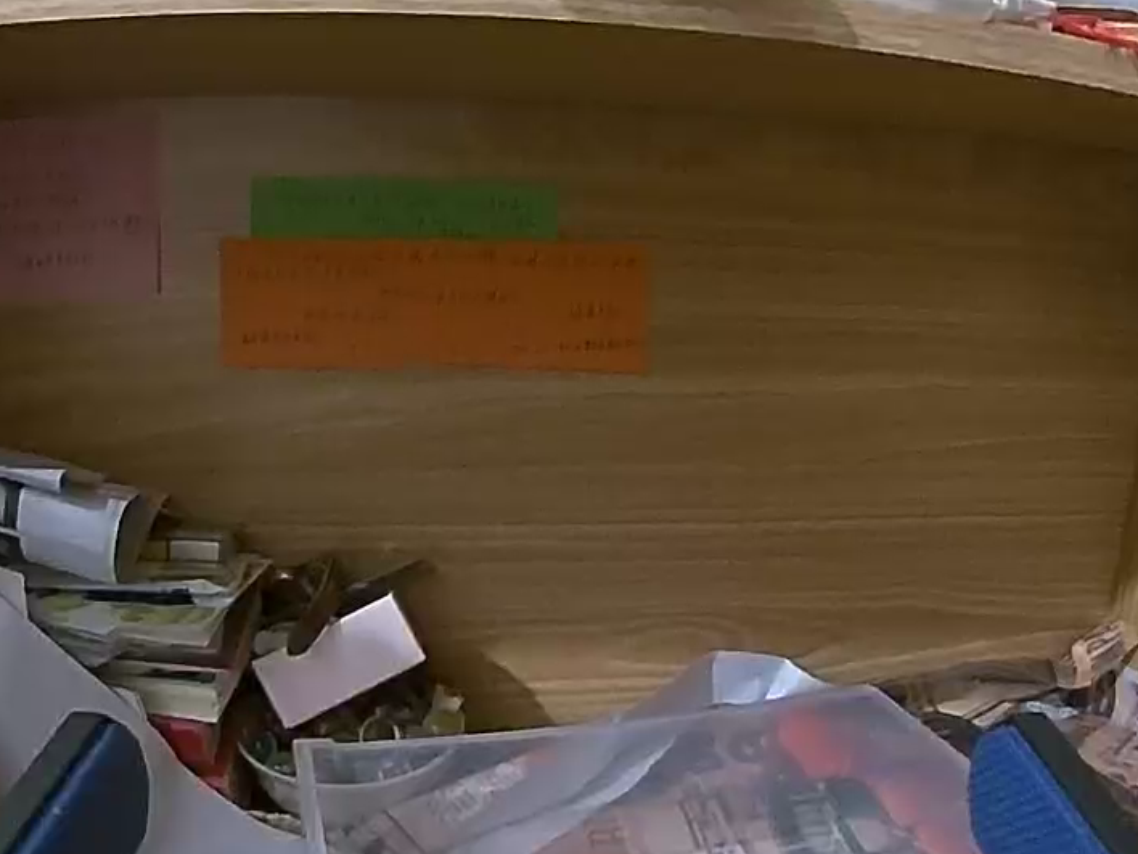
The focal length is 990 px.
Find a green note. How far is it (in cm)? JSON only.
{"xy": [405, 205], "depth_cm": 44.5}
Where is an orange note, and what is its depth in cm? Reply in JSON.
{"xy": [431, 304], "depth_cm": 45.9}
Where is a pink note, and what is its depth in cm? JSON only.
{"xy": [26, 205], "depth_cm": 41.4}
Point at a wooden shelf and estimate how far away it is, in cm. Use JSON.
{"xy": [396, 5], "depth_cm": 22.5}
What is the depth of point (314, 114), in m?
0.427
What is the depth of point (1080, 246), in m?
0.496
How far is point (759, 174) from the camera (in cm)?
46.4
